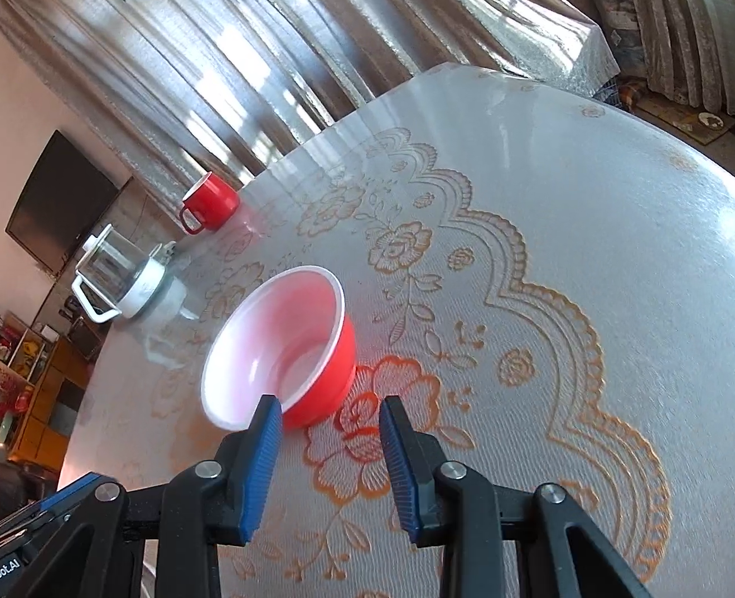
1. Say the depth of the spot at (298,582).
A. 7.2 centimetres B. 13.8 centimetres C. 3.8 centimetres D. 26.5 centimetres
B
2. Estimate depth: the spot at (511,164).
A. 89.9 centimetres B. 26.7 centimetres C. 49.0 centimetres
B
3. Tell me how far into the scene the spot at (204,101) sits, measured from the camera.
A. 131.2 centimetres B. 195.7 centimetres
A
